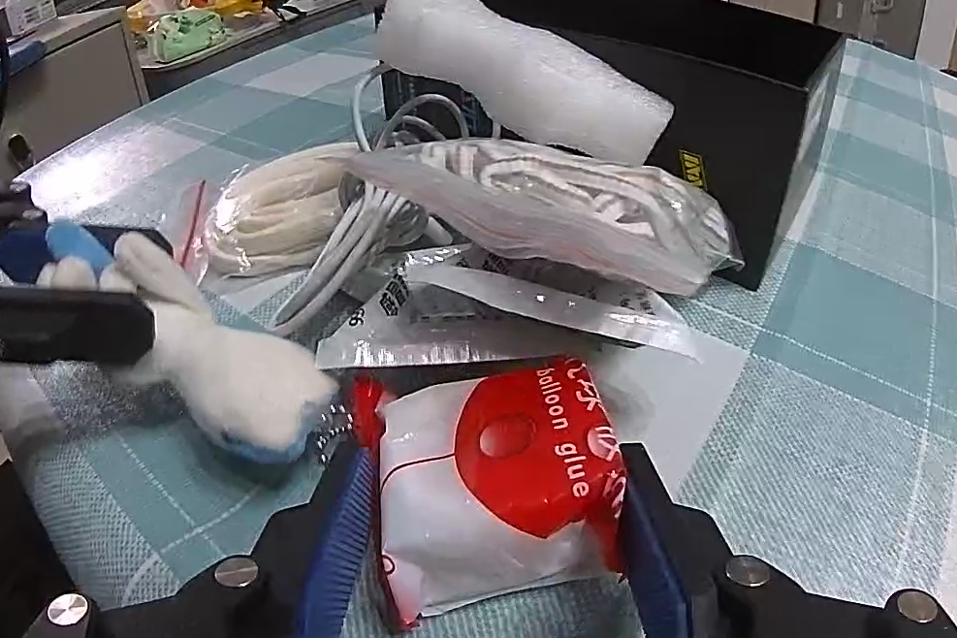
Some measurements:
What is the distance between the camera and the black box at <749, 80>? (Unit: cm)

Roughly 15.2 cm.

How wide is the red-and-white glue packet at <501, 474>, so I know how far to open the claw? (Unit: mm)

Roughly 49 mm.

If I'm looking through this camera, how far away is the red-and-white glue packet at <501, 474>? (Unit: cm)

Roughly 11.4 cm.

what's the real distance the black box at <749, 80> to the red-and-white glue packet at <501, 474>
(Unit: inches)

Roughly 5.1 in.

